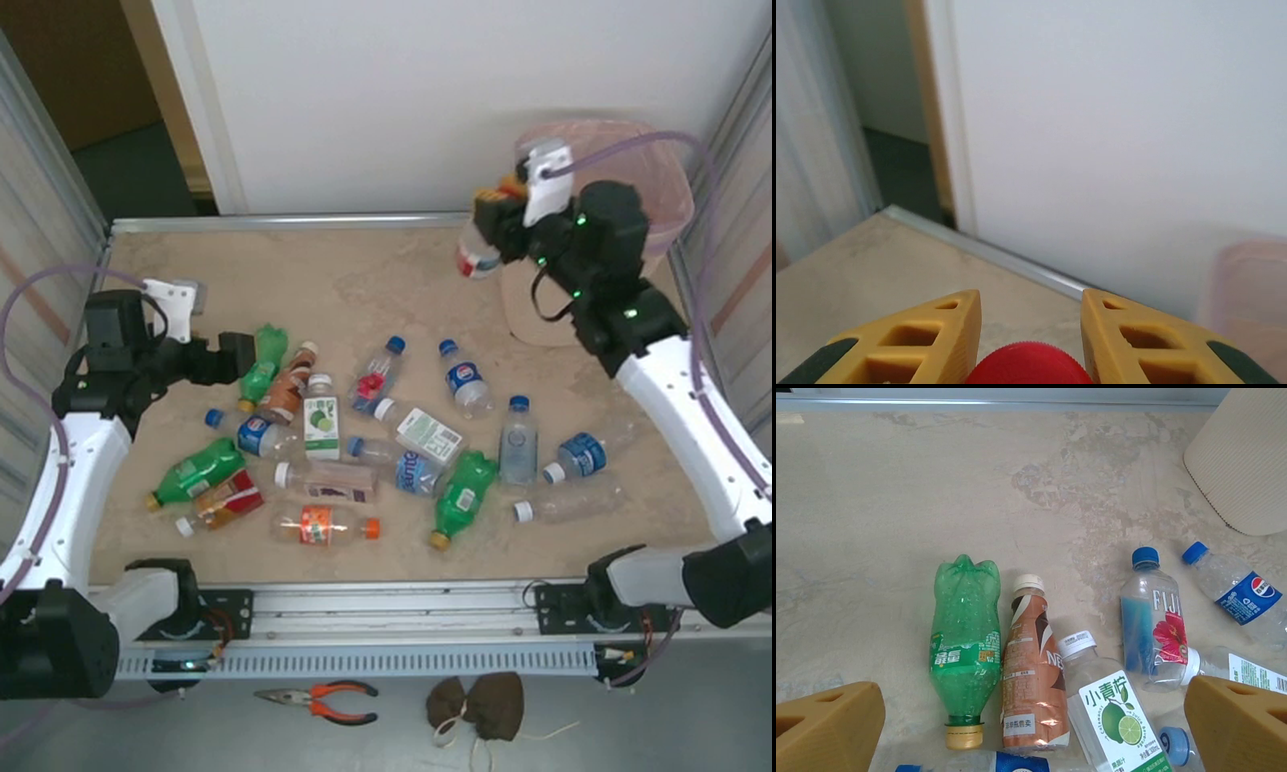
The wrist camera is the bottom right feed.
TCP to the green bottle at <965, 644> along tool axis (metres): 0.133
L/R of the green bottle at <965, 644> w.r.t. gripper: left
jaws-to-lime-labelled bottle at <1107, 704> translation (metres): right 0.069; down 0.149; forward 0.129
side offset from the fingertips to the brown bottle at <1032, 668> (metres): right 0.001
